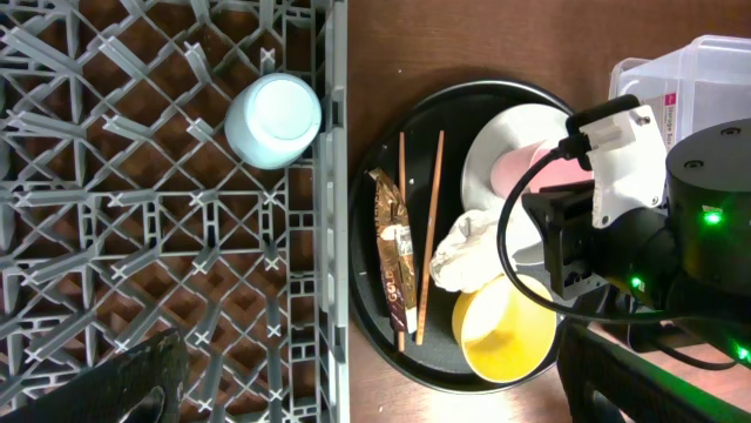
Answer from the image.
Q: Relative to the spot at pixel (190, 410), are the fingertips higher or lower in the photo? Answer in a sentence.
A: In the photo, the fingertips appear higher than the spot at pixel (190, 410).
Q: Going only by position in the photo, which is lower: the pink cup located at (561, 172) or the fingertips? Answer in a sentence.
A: The fingertips are lower in the photo.
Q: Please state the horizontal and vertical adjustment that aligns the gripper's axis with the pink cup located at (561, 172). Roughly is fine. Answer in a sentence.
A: It's 16 cm right and 4 cm down in the gripper's frame.
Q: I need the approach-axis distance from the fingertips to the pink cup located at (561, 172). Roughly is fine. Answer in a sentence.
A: Depth-wise, along the approach, the pink cup located at (561, 172) lies in front of the fingers by 24 cm.
